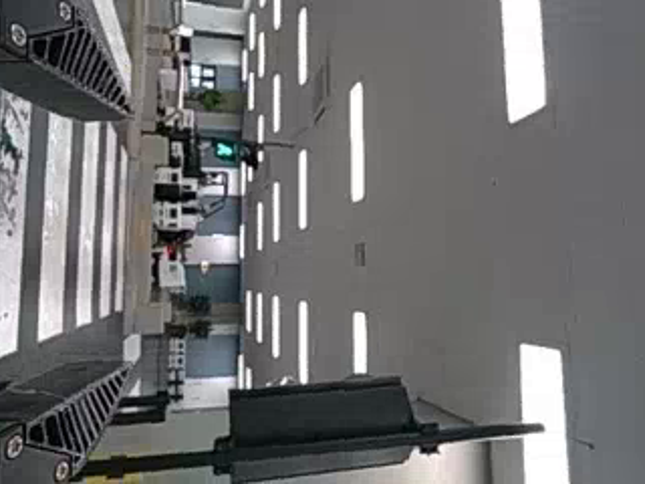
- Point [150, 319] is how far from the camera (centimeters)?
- approximately 640.0 cm
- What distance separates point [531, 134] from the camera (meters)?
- approximately 2.282 m
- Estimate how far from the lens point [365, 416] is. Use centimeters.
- approximately 167.4 cm
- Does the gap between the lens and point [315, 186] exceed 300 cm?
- yes
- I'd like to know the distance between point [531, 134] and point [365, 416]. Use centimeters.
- approximately 162.0 cm
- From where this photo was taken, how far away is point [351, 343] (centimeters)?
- approximately 462.9 cm
